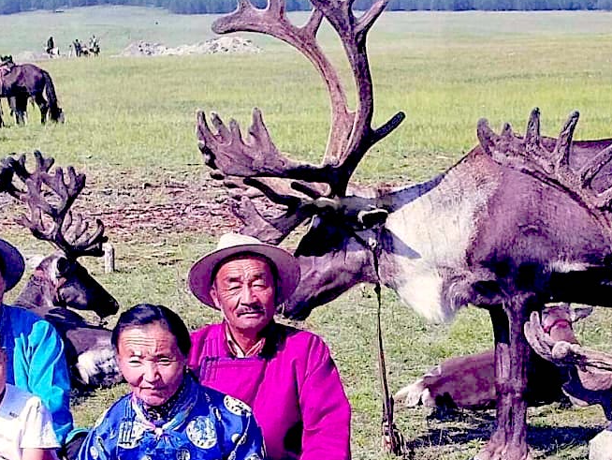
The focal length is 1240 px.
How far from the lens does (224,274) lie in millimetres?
5410

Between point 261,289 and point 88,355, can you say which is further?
point 88,355

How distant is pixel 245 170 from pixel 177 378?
2638mm

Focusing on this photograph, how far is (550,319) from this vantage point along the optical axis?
27.2ft

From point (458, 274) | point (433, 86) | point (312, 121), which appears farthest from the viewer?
point (433, 86)

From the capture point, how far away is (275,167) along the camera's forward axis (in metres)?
7.19

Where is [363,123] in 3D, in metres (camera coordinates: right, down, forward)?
(0.35, -0.64, 7.48)

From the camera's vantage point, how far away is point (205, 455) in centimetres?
479

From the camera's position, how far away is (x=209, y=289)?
18.5ft

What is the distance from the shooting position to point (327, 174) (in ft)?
24.1

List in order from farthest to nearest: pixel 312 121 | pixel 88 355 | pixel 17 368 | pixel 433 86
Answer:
pixel 433 86, pixel 312 121, pixel 88 355, pixel 17 368

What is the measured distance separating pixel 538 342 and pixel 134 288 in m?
6.88

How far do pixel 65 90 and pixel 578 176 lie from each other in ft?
118

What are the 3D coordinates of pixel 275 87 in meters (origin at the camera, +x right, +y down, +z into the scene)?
(-0.96, -4.54, 40.08)

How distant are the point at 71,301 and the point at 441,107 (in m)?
22.5

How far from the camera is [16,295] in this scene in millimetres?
11381

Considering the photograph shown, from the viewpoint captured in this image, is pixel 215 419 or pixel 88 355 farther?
pixel 88 355

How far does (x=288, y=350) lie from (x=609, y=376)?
1.45m

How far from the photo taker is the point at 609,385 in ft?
18.1

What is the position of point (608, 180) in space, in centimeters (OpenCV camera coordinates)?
(177, -29, 719)

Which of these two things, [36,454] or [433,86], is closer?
[36,454]

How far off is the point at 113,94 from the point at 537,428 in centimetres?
3097

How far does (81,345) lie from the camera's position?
29.6ft
